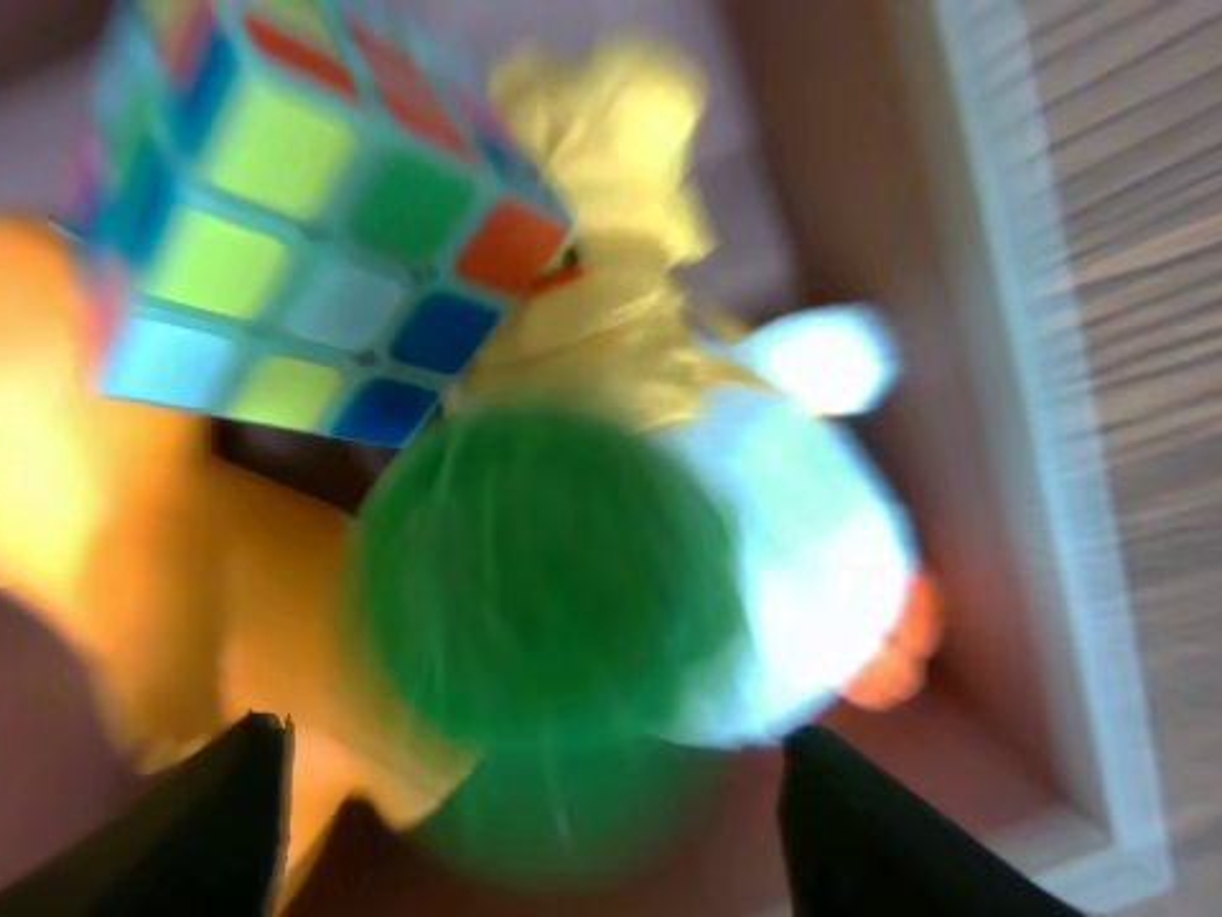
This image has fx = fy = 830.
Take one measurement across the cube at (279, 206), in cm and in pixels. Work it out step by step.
Physical size ≈ 7.5 cm
Edges: (80, 168), (555, 259)
Apparent size = √((555 − 80)² + (259 − 168)²) = 484 px
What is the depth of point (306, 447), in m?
0.20
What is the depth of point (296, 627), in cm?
15.0
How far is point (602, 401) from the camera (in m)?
0.14
